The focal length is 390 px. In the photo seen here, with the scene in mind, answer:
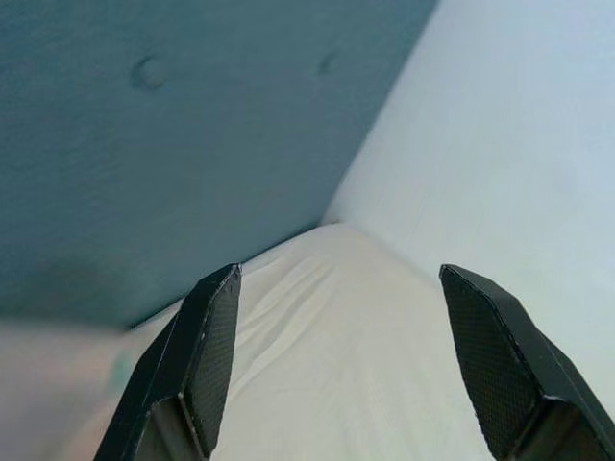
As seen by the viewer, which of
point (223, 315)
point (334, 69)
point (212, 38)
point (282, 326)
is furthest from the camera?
point (282, 326)

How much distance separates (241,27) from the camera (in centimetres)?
27.0

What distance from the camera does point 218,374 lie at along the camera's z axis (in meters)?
0.084

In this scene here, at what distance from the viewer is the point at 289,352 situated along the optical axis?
52.4cm

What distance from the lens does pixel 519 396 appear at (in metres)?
0.071

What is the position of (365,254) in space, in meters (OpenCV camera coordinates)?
(0.118, 0.057, 0.796)

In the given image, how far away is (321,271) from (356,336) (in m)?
0.153

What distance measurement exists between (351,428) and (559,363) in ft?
1.488

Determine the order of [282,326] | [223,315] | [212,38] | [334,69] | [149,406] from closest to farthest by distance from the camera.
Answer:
[149,406], [223,315], [212,38], [334,69], [282,326]

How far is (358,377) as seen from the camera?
529 millimetres

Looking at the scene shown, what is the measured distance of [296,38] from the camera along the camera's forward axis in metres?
0.324

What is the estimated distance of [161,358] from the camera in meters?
0.073

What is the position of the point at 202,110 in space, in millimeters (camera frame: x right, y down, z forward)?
(-81, -88, 298)

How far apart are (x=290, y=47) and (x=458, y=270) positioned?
0.281m

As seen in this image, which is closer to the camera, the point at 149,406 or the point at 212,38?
the point at 149,406

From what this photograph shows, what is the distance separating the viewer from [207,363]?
7.7 cm

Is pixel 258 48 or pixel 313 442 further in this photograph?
pixel 313 442

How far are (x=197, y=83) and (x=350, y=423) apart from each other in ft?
1.362

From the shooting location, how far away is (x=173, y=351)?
0.244ft

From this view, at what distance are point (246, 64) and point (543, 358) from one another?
0.941ft

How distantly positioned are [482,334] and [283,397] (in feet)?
1.391

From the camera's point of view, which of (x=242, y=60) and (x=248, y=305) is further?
(x=248, y=305)

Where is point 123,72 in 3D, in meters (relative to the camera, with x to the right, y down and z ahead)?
(-0.109, -0.091, 0.230)
